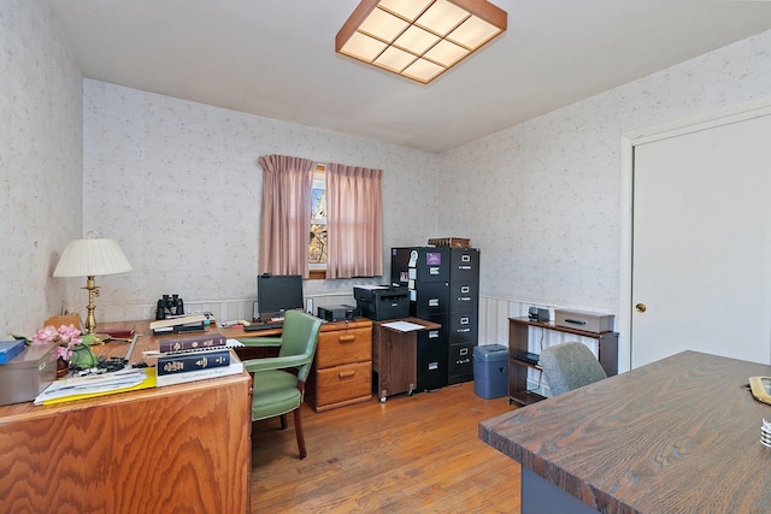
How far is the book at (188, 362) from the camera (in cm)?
142.3
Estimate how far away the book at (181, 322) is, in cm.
246.5
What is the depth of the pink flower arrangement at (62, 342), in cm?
137.5
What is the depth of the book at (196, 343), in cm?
163.6
